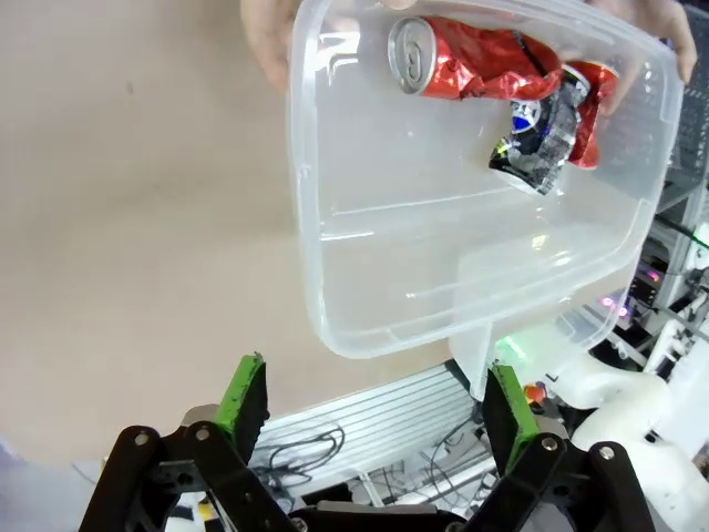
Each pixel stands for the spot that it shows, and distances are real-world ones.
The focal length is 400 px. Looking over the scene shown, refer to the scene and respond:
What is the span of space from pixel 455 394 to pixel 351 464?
1.006 feet

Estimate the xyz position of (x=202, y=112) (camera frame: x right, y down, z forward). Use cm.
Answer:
(-13.4, -14.0, 31.6)

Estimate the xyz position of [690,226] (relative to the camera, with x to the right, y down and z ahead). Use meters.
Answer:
(1.440, -0.194, 1.282)

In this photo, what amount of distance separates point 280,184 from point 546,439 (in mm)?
333

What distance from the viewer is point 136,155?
1.015ft

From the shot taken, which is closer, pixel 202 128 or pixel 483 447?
pixel 202 128

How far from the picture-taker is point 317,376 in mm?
512

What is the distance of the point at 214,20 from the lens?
282 mm

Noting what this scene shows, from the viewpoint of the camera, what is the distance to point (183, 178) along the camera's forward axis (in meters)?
0.337

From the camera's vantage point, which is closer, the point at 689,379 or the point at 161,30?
the point at 161,30

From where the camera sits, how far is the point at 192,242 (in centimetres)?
36.7

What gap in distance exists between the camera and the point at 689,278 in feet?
4.612

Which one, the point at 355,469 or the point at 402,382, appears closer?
the point at 402,382

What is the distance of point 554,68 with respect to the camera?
0.235 metres

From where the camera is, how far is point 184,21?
0.272 metres

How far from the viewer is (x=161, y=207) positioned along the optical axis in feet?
1.116

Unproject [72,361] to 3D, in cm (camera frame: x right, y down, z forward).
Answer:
(-31.6, 10.1, 36.4)

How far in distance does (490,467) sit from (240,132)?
1062 millimetres

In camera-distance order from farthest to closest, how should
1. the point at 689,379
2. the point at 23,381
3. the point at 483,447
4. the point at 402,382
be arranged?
the point at 689,379 > the point at 483,447 > the point at 402,382 > the point at 23,381

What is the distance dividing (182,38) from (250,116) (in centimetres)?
9.7

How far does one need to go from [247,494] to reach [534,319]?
2.242ft

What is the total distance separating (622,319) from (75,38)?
2.384m

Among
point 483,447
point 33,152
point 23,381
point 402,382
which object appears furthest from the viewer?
point 483,447
